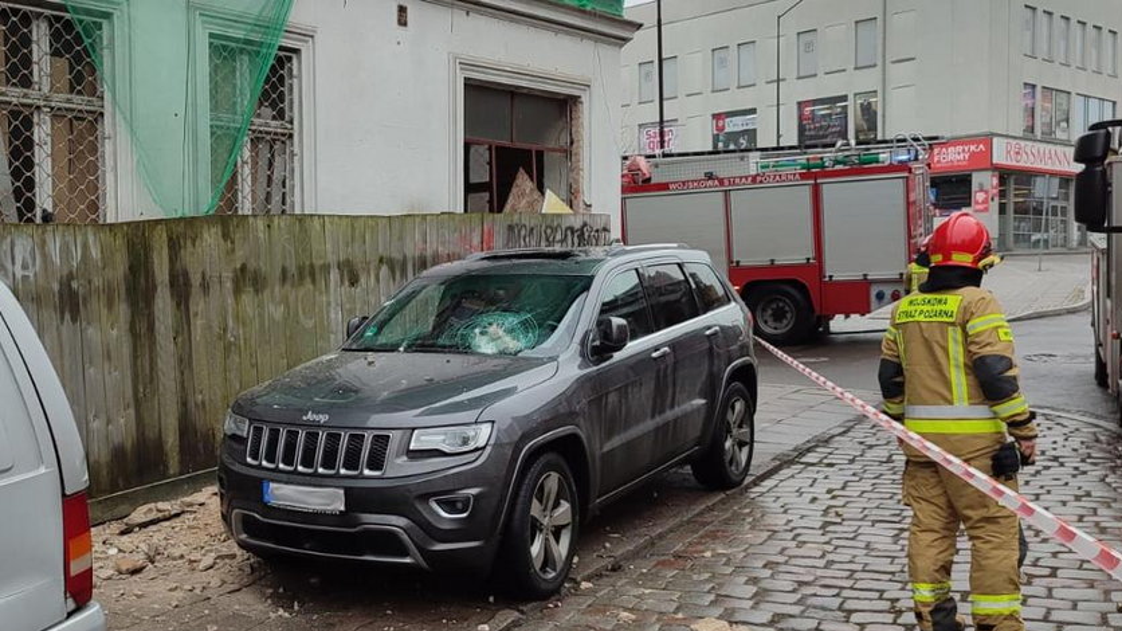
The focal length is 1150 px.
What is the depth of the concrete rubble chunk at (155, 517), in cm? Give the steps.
Opposite edges: (118, 530), (184, 508)
Real size ~ 41.2 cm
Size in pixels = sqrt((184 - 118)**2 + (530 - 508)**2) = 70 px
Distance from the camera = focal length * real size / size in pixels = 1150 * 41.2 / 70 = 676.9 cm
